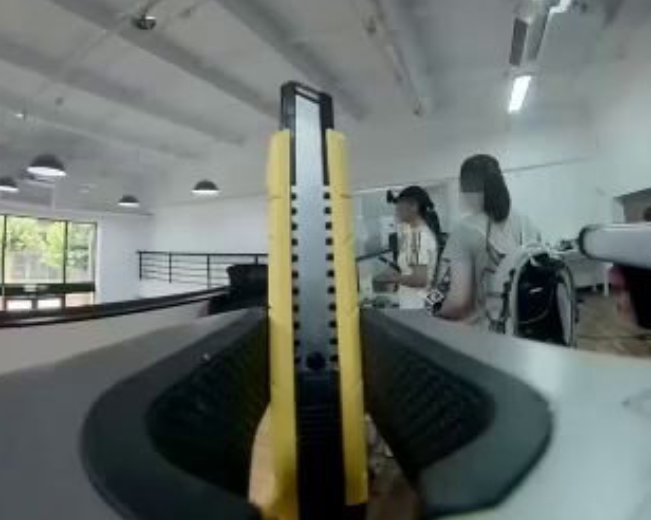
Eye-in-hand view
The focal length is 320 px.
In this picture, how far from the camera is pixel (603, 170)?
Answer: 429 centimeters
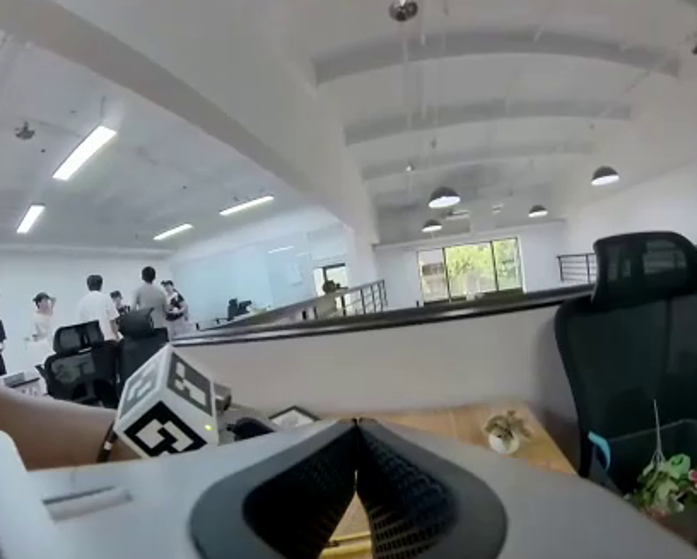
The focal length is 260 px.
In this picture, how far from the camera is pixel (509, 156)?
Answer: 484 centimeters
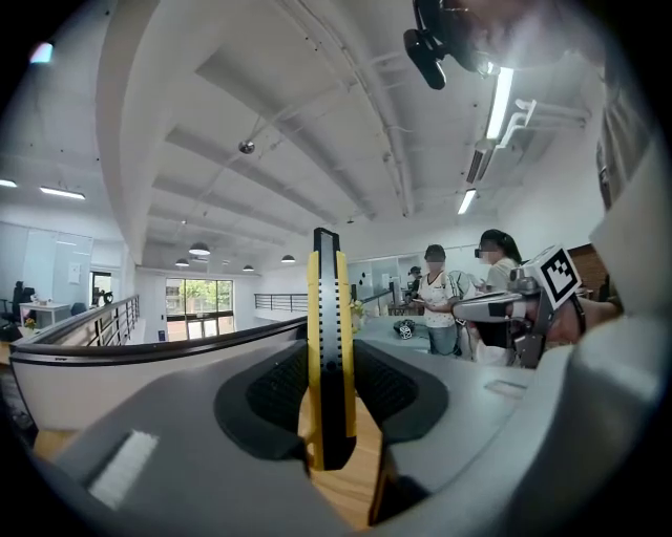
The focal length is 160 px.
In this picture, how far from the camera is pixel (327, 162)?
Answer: 291 centimeters
